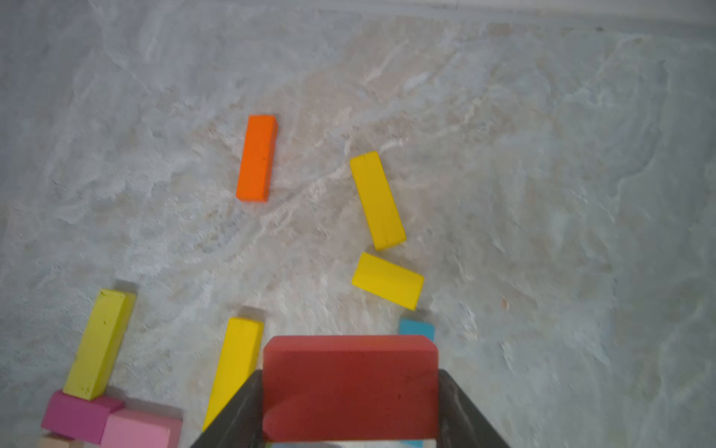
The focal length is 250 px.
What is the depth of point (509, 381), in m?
0.222
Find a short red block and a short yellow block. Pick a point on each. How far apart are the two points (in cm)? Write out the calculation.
Short red block: pixel (75, 417), depth ≈ 22.7 cm
Short yellow block: pixel (384, 279), depth ≈ 23.4 cm
Difference in the image plane ≈ 30.4 cm
Depth difference = 23.4 - 22.7 = 0.7 cm
Total distance = √(difference in the image plane² + depth difference²) = √(30.4² + 0.7²) = 30.4 cm
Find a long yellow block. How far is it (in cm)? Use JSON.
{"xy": [95, 357], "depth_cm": 23.6}
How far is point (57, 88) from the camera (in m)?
0.335
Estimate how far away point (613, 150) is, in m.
0.265
